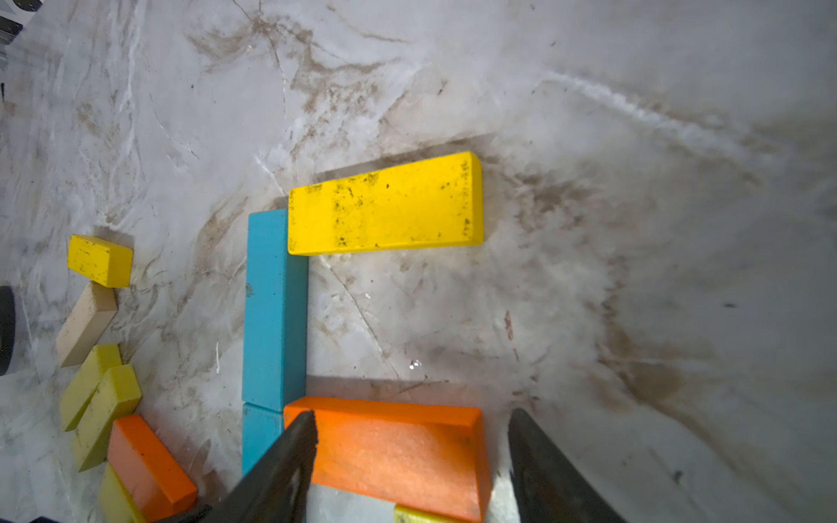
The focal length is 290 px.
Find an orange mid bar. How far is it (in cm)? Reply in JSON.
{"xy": [399, 453], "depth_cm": 10.7}
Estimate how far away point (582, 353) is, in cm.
9.5
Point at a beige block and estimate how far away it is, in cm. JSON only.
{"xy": [94, 311], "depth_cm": 23.9}
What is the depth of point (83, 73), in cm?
31.9
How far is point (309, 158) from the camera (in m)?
0.156
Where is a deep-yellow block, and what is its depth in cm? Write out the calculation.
Position in the image: (414, 205)
Edge pixels: (382, 170), (387, 249)
Size in the image = √((387 − 382)² + (249 − 170)²) = 79 px
True size ≈ 2.9 cm
Depth = focal length × true size ÷ size in the image = 290 × 2.9 ÷ 79 = 10.6 cm
